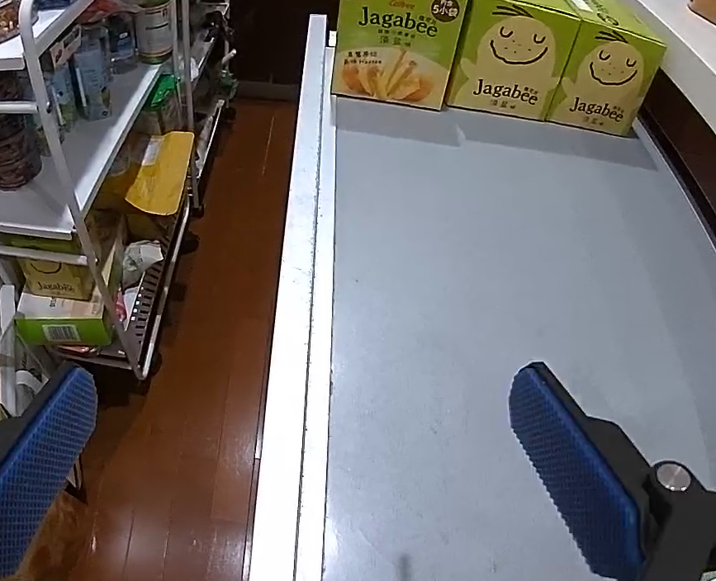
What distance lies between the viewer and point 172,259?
1.042m

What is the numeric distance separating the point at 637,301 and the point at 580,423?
0.958 ft

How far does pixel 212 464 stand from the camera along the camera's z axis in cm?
90.4

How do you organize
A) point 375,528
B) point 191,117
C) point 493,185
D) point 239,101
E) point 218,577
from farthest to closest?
point 239,101 → point 191,117 → point 218,577 → point 493,185 → point 375,528

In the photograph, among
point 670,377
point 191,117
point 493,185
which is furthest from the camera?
point 191,117

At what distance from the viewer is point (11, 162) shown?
0.555 m

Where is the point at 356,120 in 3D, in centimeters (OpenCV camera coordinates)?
(0.0, -14.2, 41.1)

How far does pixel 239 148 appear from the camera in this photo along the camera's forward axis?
1440 millimetres

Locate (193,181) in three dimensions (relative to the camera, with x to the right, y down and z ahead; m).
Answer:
(-0.383, -0.253, 1.123)

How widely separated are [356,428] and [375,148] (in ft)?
0.754

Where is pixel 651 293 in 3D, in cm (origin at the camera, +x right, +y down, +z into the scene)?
(22.2, 0.8, 33.9)

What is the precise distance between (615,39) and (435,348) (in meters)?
0.332

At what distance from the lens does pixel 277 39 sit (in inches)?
55.86

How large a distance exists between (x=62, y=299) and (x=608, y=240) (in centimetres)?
72.7

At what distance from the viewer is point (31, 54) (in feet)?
1.206

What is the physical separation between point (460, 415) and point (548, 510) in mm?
73

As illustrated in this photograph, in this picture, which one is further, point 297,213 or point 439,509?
point 297,213

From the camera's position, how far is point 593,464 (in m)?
0.080

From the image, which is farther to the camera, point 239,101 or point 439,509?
point 239,101

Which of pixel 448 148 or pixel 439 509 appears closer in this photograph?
pixel 439 509

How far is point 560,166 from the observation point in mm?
415

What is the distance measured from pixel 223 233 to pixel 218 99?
1.358 ft

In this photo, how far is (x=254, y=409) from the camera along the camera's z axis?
986 millimetres
